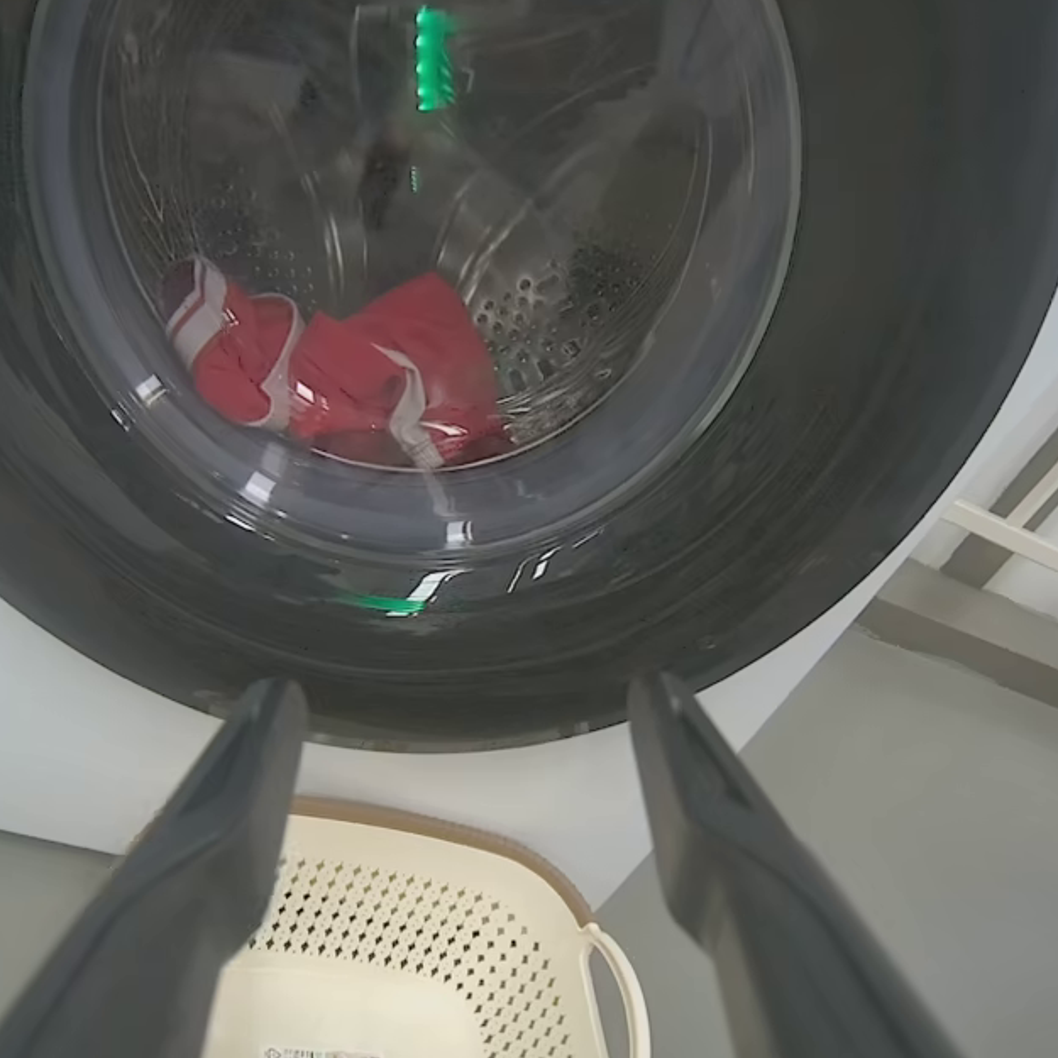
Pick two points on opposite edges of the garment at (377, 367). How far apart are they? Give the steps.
Real size: about 17.0 cm
Edges: (178, 353), (492, 376)
Size in the image = sqrt((492 - 178)^2 + (376 - 353)^2) = 315 px
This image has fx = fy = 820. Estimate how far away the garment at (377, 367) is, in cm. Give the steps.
Depth = focal length * real size / size in the image = 820 * 17.0 / 315 = 44.3 cm
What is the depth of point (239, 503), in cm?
39.9
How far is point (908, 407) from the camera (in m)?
0.332
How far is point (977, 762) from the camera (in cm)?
114.3
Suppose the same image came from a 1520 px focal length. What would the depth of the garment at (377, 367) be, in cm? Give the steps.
Depth = focal length * real size / size in the image = 1520 * 17.0 / 315 = 82.0 cm
